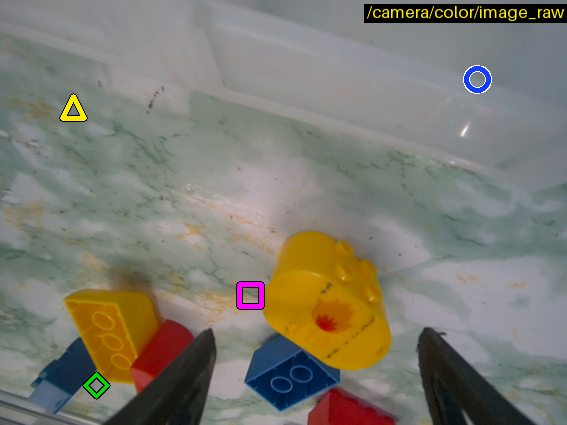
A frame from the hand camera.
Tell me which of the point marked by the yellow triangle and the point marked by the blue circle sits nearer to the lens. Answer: the point marked by the blue circle
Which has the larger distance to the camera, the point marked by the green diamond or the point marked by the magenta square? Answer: the point marked by the green diamond
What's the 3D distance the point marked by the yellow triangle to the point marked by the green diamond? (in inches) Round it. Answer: 8 inches
